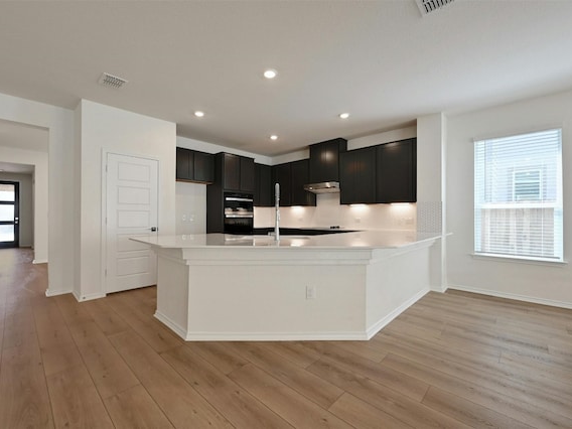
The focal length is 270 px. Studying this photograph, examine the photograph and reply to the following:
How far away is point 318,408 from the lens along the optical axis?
1.60m

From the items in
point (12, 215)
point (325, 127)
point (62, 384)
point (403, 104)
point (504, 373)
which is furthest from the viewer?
point (12, 215)

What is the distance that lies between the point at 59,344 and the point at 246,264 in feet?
5.77

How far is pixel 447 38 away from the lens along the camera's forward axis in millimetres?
2372

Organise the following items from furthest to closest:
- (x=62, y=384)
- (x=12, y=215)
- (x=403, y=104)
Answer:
(x=12, y=215) → (x=403, y=104) → (x=62, y=384)

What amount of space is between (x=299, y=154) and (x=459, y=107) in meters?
3.28

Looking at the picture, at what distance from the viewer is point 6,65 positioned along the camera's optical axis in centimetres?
256

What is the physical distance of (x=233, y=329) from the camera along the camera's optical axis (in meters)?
2.42

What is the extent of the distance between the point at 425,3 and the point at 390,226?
3.67 metres

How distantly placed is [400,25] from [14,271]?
24.2 feet

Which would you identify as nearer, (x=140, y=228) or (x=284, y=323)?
(x=284, y=323)

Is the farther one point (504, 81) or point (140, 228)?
point (140, 228)

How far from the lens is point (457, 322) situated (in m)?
2.95

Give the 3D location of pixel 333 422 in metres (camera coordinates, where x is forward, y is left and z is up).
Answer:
(1.49, -0.26, -1.15)

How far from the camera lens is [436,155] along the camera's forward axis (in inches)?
165

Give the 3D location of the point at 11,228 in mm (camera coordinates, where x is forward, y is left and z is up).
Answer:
(8603, 9342, -465)

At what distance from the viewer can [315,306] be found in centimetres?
248

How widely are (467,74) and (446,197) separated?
194 centimetres

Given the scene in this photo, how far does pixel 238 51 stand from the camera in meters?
2.46

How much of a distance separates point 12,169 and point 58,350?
344 inches

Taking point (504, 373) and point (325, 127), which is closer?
point (504, 373)

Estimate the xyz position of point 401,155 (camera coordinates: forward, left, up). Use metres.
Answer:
(4.63, -1.93, 0.99)

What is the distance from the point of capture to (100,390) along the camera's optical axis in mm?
1677
